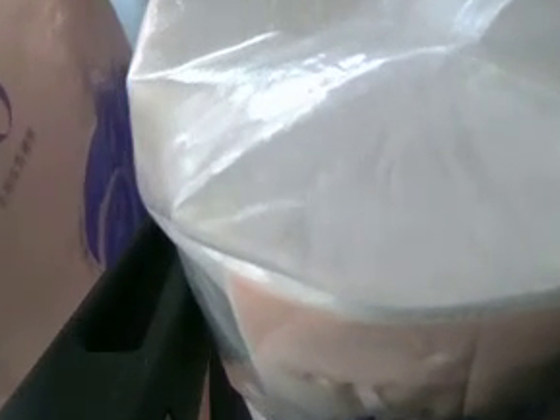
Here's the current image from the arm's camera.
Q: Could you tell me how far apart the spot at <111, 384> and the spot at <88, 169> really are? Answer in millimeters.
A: 84 millimeters
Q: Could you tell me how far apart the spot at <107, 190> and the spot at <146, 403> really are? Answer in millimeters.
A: 94 millimeters
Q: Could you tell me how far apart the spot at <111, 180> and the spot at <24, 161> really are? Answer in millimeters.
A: 38 millimeters
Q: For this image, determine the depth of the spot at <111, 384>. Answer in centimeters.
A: 7.9 centimeters
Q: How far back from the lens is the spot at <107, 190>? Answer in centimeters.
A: 16.4 centimeters
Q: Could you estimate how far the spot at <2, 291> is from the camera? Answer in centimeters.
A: 12.2 centimeters
